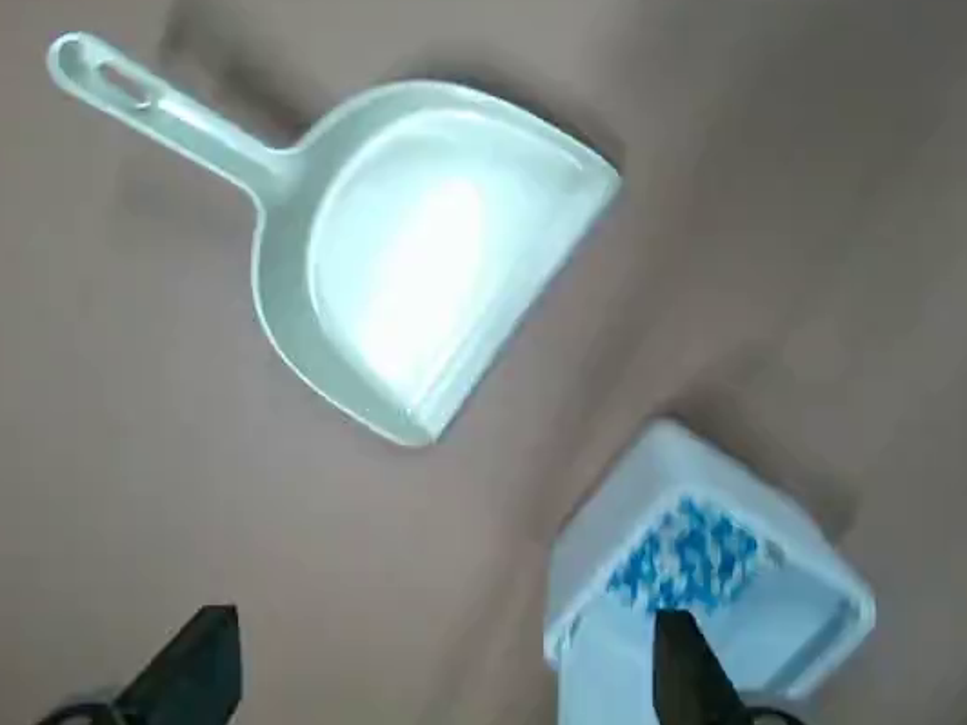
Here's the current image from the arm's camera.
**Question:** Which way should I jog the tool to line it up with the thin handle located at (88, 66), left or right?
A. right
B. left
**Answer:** B

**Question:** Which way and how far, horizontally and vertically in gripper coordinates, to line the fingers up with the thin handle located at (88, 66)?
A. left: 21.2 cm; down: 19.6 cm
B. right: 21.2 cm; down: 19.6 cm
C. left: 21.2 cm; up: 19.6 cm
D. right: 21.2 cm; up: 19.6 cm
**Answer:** C

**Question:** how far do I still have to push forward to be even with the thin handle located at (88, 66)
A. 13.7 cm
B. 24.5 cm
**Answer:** B

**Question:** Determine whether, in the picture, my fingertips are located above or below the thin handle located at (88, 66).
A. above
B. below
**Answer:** B

